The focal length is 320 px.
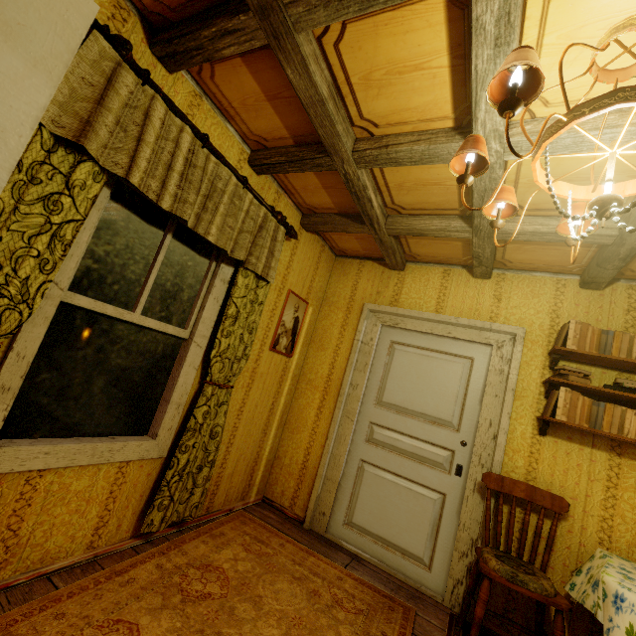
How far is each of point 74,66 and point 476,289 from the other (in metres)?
3.23

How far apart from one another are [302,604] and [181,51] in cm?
331

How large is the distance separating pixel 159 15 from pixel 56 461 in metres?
2.34

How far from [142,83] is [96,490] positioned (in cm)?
221

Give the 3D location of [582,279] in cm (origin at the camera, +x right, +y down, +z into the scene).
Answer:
(224, -32, 269)

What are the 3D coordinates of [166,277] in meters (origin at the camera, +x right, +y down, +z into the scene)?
(-1.01, -0.27, 2.12)

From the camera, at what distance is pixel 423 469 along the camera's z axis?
2.91 meters

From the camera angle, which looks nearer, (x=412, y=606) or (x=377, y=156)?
(x=377, y=156)

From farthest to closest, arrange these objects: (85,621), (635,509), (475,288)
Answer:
(475,288) → (635,509) → (85,621)

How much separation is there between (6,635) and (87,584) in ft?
1.27

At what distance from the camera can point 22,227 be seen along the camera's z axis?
51.3 inches

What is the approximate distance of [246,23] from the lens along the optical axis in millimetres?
1418

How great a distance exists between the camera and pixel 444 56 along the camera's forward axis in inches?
55.8

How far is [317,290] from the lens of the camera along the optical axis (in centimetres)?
370

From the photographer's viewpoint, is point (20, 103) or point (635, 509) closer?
point (20, 103)

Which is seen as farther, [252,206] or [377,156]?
[252,206]

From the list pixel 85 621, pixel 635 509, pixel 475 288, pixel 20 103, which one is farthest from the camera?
pixel 475 288

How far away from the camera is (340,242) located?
11.8 ft

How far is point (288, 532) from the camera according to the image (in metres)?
2.94

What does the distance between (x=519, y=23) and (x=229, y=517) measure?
144 inches

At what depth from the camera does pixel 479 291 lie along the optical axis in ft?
10.2

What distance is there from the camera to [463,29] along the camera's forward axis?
1.30m

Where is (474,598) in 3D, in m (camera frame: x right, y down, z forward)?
(1.09, 1.96, 2.21)
